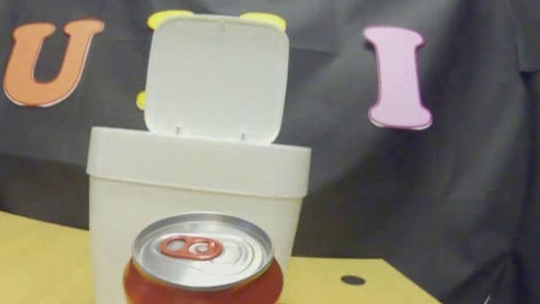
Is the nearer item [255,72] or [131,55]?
[255,72]

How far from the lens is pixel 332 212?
779 mm

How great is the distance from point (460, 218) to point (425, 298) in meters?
0.31

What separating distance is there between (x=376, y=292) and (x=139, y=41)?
0.87m

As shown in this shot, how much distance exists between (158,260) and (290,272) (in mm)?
612

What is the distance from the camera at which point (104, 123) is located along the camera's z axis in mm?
737

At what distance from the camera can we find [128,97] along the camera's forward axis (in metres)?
0.75

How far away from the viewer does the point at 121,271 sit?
0.852ft

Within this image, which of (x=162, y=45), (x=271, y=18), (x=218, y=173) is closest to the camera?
(x=218, y=173)

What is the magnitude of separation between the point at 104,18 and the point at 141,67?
0.730 ft

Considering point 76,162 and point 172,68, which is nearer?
point 172,68

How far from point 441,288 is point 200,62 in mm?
880

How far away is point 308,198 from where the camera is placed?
771mm

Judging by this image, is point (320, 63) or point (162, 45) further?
point (320, 63)

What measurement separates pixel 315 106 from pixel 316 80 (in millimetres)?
77

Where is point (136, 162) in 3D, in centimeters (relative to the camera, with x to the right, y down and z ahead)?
(-10.7, 0.9, 25.1)

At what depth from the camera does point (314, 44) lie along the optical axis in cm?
79.2

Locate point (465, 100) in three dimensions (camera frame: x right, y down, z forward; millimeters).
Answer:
(538, -160, 762)

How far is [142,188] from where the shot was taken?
0.831 ft

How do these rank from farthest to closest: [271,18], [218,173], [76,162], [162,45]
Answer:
[271,18], [76,162], [162,45], [218,173]

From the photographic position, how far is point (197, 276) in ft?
0.34

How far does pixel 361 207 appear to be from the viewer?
780 mm

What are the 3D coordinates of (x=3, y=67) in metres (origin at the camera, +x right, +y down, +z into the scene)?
(-0.774, -0.311, 0.709)
